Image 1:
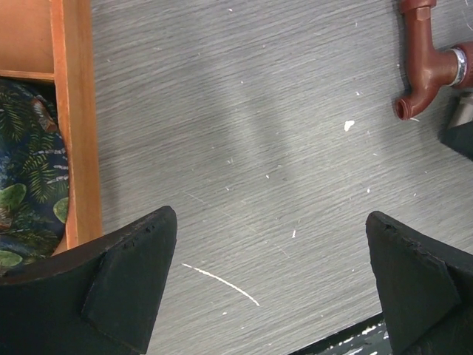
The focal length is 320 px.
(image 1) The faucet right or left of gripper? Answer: Right.
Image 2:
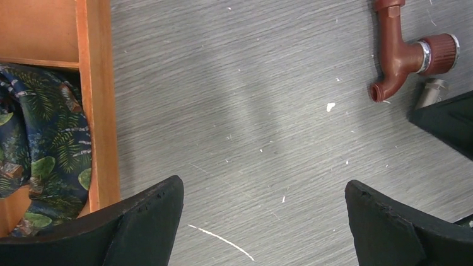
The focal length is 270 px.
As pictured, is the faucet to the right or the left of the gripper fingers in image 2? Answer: Right.
